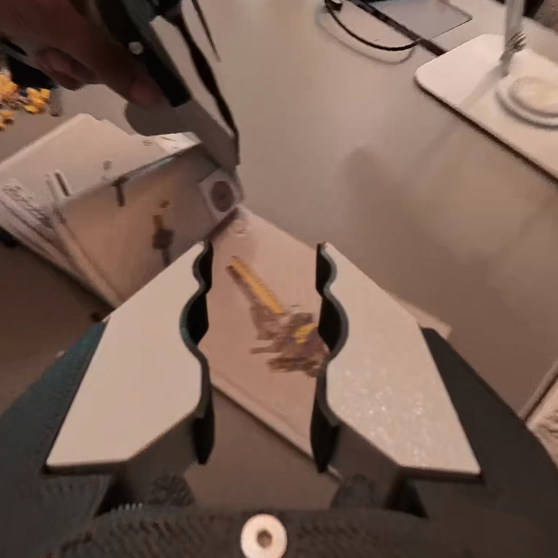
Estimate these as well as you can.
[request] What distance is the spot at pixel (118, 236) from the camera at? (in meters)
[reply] 0.248
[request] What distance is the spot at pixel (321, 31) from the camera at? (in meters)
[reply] 0.457
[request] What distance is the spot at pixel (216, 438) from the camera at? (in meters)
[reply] 0.225
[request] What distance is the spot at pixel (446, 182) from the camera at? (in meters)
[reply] 0.350
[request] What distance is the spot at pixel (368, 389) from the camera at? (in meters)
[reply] 0.077
